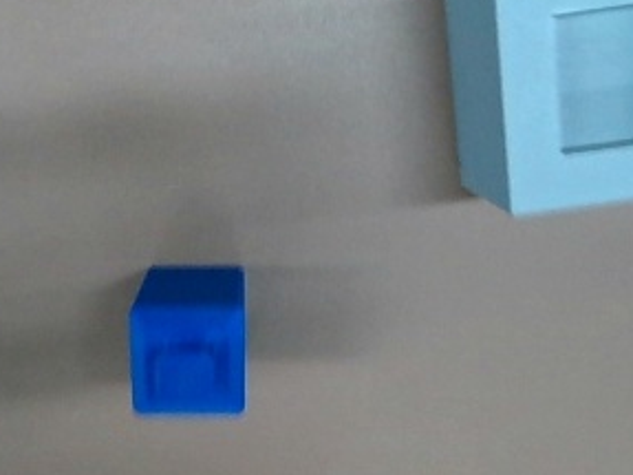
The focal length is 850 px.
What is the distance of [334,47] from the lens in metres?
0.37

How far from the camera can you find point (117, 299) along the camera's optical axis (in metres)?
0.38

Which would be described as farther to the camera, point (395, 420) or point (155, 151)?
point (395, 420)

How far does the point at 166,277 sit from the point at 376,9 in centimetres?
14.6

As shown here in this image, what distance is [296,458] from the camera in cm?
40.4

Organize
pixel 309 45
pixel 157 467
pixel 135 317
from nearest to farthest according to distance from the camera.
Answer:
pixel 135 317 → pixel 309 45 → pixel 157 467

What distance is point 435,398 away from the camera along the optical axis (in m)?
0.40

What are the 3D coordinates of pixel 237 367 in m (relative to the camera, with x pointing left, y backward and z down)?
(0.030, -0.316, 0.049)

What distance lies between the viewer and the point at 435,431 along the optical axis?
1.335 feet

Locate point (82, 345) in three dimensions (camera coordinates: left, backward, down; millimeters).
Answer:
(108, -385, 50)

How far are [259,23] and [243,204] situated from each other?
0.258 feet

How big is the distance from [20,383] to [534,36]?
0.876 ft

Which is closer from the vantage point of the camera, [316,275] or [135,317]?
[135,317]

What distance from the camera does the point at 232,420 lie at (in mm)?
397

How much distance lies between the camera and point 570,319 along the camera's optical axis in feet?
1.32

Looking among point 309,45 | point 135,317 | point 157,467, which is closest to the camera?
point 135,317

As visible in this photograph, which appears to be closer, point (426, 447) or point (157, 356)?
point (157, 356)

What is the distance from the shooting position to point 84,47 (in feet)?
1.19

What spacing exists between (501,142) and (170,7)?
0.501ft

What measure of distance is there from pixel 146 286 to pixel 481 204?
0.15 meters

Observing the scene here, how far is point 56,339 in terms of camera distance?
38.4 cm

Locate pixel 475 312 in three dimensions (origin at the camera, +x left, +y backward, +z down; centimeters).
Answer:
(-7.3, -39.8, 3.5)

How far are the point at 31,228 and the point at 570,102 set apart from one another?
23.1 centimetres
